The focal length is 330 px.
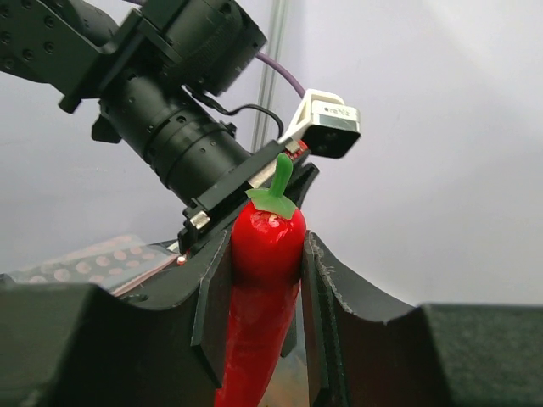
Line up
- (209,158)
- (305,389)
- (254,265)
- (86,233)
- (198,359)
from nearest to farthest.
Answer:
(198,359), (254,265), (209,158), (305,389), (86,233)

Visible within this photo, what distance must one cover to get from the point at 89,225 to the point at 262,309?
70.9 cm

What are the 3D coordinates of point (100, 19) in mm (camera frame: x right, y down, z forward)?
(-116, -124, 222)

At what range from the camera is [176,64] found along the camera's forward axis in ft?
0.671

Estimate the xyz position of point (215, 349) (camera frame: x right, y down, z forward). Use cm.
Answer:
(-1.6, 4.2, 9.4)

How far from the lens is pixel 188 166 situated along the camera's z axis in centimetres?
21.1

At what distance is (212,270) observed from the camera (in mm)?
98

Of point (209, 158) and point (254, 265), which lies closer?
point (254, 265)

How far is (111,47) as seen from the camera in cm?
20.1

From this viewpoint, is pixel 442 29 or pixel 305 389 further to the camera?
pixel 442 29

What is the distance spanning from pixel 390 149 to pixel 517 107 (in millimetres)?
225

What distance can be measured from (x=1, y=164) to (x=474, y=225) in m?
0.854

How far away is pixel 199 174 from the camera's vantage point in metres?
0.210

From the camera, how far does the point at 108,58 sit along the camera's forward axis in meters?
0.199

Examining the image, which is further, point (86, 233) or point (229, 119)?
point (229, 119)

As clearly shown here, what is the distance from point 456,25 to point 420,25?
67mm

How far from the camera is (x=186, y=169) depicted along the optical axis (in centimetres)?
21.2

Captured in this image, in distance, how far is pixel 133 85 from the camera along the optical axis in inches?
8.47

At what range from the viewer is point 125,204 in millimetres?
765

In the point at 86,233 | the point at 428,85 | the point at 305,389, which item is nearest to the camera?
the point at 305,389

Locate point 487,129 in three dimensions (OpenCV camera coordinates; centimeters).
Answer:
(36.9, -12.7, 56.5)

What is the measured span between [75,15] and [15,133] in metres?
0.517

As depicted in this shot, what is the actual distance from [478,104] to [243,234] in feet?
1.984
